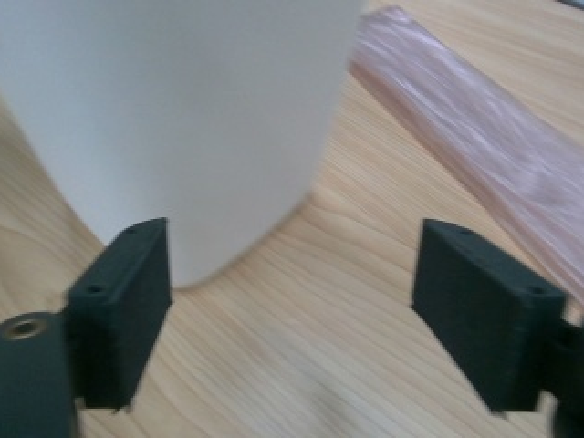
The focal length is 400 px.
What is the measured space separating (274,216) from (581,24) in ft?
1.141

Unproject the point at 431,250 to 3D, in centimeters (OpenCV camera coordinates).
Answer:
(3.3, 0.8, 9.7)

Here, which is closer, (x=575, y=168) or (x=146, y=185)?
(x=146, y=185)

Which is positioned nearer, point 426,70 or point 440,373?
point 440,373

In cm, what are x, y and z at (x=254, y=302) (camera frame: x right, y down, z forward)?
(-1.6, 3.5, 16.8)

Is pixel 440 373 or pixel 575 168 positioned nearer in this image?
pixel 440 373

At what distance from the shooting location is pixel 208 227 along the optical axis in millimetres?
147

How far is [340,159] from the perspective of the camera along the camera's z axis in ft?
0.742

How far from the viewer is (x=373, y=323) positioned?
169 mm

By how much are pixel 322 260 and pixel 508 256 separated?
105 mm

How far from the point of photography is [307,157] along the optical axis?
0.177 metres

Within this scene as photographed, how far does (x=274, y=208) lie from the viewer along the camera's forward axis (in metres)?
0.181

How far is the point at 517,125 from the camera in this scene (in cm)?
26.3

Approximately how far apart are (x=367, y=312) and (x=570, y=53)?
11.53 inches

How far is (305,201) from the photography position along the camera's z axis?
204 millimetres

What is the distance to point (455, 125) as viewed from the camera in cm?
25.6

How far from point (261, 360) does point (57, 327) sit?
0.103m

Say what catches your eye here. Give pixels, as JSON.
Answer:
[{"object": "pale pink band", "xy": [510, 172]}]
